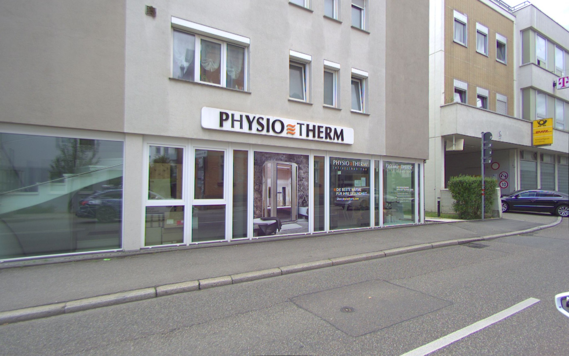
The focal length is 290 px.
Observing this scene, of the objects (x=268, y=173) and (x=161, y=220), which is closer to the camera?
(x=161, y=220)

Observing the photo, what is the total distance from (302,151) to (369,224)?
3690 millimetres

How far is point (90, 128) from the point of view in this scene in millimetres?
6111

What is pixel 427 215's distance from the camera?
13242 millimetres

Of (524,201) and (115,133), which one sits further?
(524,201)

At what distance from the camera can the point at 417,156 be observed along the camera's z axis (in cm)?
1165

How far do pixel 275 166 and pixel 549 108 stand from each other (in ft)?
82.2

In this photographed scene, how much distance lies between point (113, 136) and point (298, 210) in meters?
5.18

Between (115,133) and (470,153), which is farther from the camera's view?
(470,153)

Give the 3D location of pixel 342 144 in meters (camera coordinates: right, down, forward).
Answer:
(1.81, -1.13, 9.54)

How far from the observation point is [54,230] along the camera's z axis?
7240mm

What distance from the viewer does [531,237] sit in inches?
359

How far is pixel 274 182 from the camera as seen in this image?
8.56 m

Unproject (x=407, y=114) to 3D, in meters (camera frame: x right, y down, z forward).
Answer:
(4.72, -2.46, 11.36)

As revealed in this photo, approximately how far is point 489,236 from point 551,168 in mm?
21751

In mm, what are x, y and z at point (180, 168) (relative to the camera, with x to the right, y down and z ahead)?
(-2595, -285, 7124)

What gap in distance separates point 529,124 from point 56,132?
25.4 metres

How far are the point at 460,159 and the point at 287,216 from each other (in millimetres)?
20774

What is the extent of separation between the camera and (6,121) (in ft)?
18.0

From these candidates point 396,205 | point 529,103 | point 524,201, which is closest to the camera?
point 396,205

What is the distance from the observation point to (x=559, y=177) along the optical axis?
990 inches

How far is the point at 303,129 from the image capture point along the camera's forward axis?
8661 mm

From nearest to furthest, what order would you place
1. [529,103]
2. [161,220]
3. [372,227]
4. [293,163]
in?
[161,220], [293,163], [372,227], [529,103]
